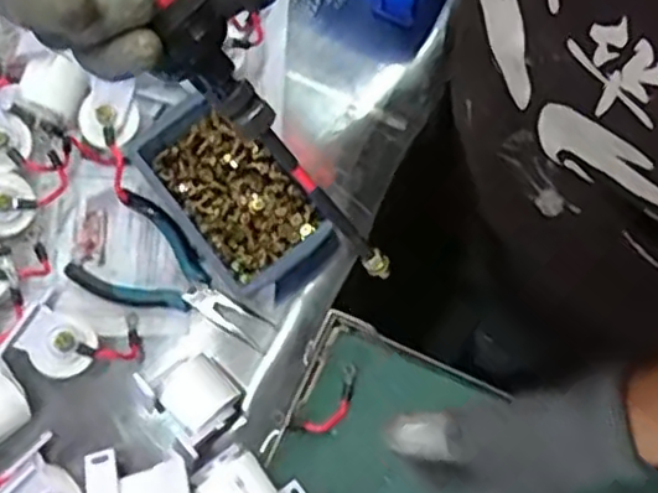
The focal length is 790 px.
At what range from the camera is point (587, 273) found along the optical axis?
611mm

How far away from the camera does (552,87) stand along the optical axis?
1.040ft

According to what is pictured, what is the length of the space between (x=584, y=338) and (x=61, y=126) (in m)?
0.43

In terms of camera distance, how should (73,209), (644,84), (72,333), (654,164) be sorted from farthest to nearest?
(73,209) > (72,333) > (654,164) > (644,84)

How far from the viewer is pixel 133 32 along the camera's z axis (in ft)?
0.94

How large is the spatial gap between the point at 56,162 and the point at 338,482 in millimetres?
314

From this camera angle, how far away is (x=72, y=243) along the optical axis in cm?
60.9

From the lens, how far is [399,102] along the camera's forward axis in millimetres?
643

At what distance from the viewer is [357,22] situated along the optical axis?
651mm

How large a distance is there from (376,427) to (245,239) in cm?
16.8

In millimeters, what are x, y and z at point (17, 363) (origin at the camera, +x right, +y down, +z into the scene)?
(-228, 86, 582)

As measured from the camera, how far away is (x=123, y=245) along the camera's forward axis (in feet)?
2.00

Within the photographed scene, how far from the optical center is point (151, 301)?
593 mm

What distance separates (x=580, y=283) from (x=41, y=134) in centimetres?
43.0

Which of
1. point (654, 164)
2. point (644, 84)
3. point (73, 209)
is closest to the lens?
point (644, 84)

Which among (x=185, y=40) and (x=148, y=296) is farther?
(x=148, y=296)

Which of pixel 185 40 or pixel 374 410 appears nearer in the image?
pixel 185 40

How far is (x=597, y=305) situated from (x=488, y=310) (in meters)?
0.65

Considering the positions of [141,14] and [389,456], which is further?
[389,456]

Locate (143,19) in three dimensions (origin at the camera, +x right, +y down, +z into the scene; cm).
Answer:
(-6.7, -8.3, 28.7)

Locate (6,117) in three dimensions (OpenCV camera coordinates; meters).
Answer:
(-0.235, -0.094, 0.578)

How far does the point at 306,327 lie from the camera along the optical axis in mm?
598

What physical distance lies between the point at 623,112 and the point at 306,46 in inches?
15.68
